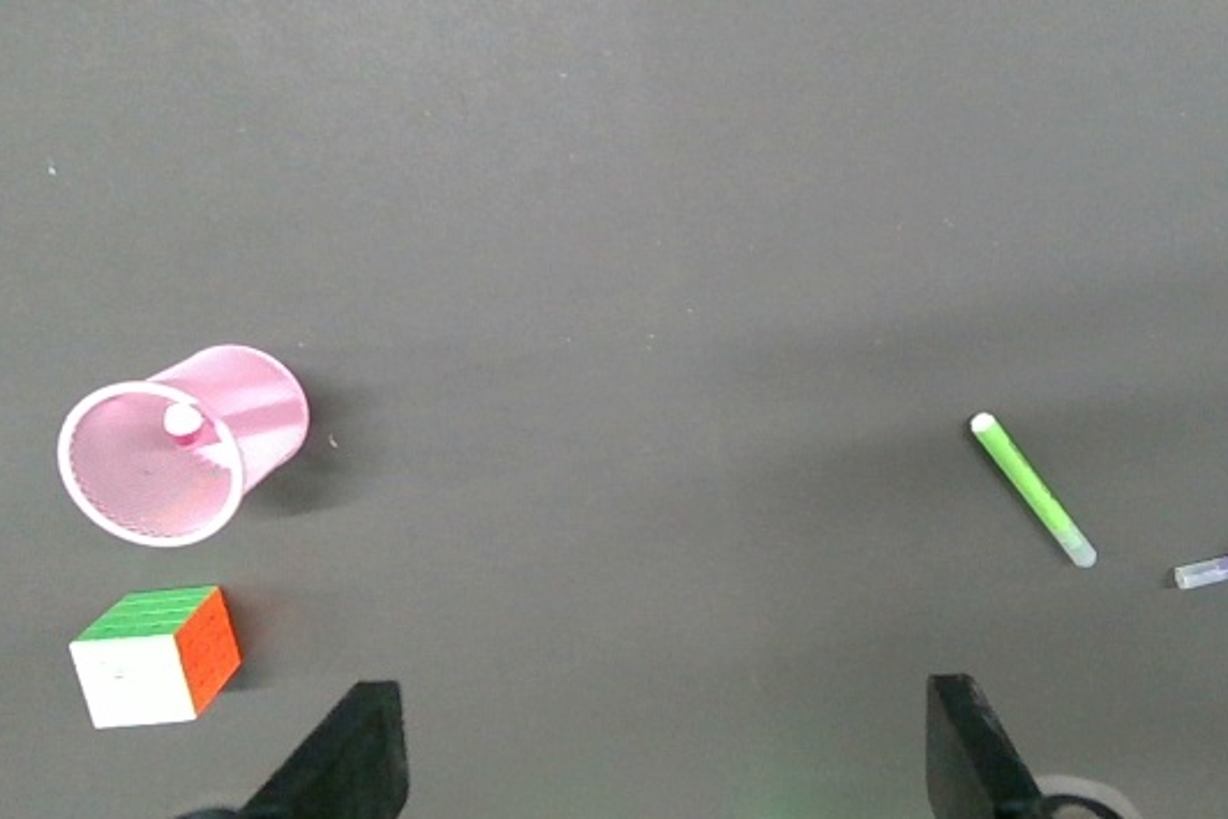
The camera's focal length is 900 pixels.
A crop window starts centred on the image; to bring it closer to the pink cup, should it slide right or left? Answer in JSON. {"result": "left"}
Suppose I mirror this picture across its horizontal axis. Would the puzzle cube seen at <160, 654> then appear on the left or right? Answer in JSON. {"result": "left"}
If the image were displayed upside down on a monitor, which of the puzzle cube seen at <160, 654> or the pink cup would a viewer see further down the screen? Answer in JSON. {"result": "the pink cup"}
